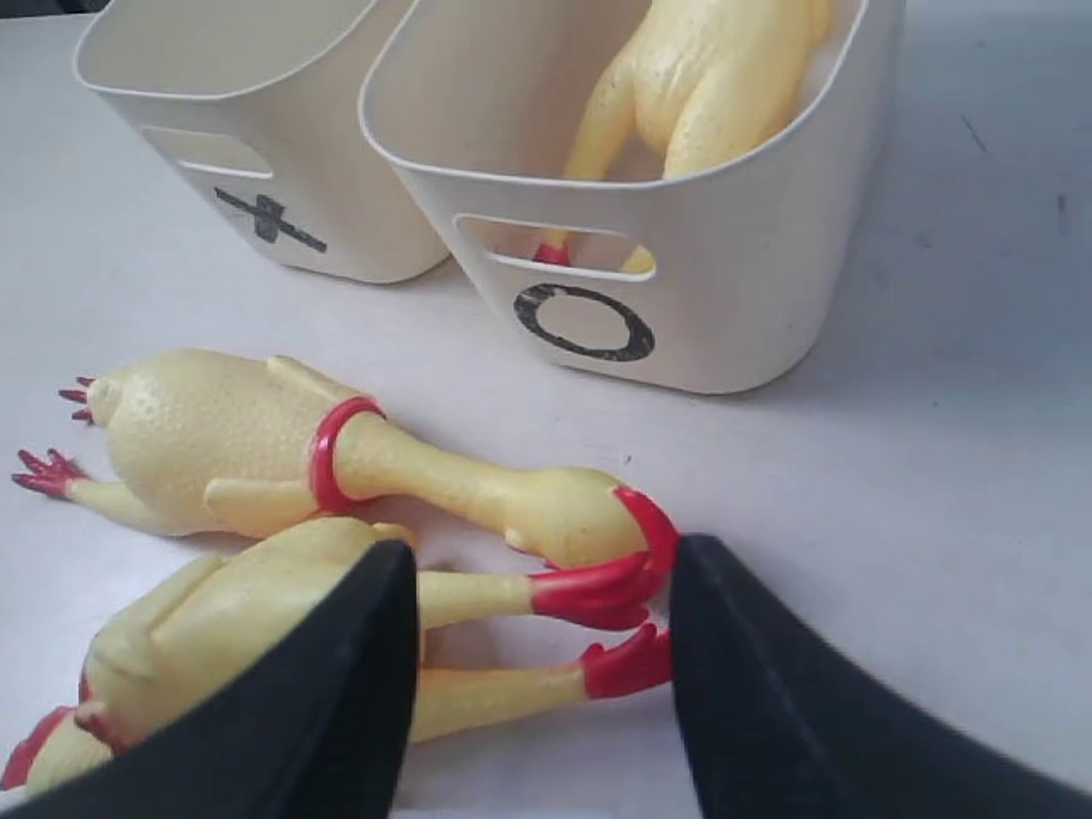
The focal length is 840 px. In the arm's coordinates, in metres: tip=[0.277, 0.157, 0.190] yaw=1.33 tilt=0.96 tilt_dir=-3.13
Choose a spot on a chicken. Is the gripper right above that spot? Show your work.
Chicken: at (707, 77)
Where the gripper would land: (729, 779)
Gap right in the image: about 0.028 m, after correcting for the viewing angle (in raw pixels, the point is left of the landing spot)
Gap up in the image: about 0.254 m
Image right, in the arm's axes = (cos(yaw), sin(yaw)) = (cos(1.33), sin(1.33)) = (0.238, 0.971)
Image up, in the arm's axes = (-sin(yaw), cos(yaw)) = (-0.971, 0.238)
Move = gap right * image right + gap up * image up = 0.028 * (0.238, 0.971) + 0.254 * (-0.971, 0.238) = (-0.240, 0.088) m
Goal = tip + move = (0.277, 0.157) + (-0.240, 0.088) = (0.037, 0.245) m
Length of the move = sqrt((-0.240)^2 + 0.088^2) = 0.256 m
Lined up (within 0.02 m)? 0.256 >= 0.02, so no
